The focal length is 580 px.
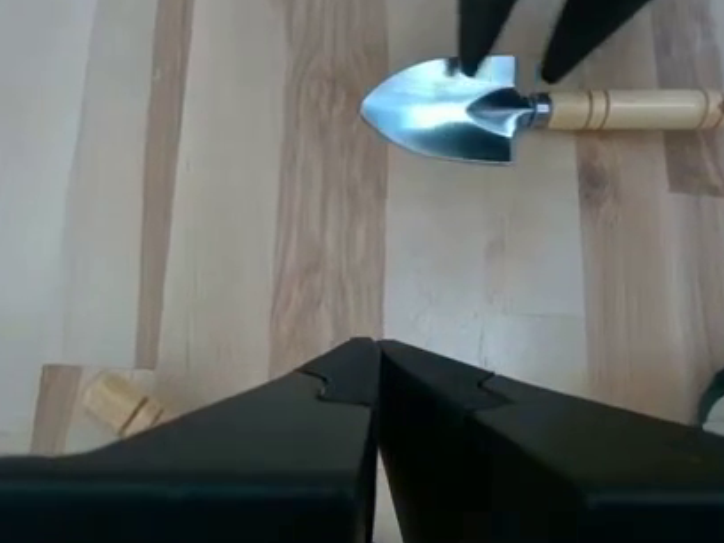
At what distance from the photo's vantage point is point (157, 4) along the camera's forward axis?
0.829 feet

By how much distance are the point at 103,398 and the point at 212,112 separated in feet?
0.415

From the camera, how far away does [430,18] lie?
0.892 ft

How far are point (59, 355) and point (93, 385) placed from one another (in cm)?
3.1

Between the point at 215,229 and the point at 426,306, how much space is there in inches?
3.67

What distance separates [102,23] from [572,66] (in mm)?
206

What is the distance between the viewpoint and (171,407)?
0.219 m

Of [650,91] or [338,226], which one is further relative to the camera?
[650,91]

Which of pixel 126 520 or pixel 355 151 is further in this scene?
pixel 355 151

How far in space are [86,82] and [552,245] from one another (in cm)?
21.4

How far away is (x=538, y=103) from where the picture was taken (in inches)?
10.31

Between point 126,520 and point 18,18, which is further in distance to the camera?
point 18,18

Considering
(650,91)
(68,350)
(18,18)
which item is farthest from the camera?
(650,91)

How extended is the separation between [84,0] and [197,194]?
10.5 cm

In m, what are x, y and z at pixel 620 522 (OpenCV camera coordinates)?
(0.018, 0.017, 0.041)

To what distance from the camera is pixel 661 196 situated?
0.270 meters

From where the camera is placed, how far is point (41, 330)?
0.713 feet

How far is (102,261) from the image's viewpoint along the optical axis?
0.742ft

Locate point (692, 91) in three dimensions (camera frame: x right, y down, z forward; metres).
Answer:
(0.153, -0.083, 0.276)

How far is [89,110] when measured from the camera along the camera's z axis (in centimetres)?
23.8

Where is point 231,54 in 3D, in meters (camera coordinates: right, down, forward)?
(-0.058, -0.097, 0.253)

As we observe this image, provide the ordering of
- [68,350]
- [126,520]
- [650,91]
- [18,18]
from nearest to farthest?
1. [126,520]
2. [68,350]
3. [18,18]
4. [650,91]

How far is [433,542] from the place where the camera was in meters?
0.077
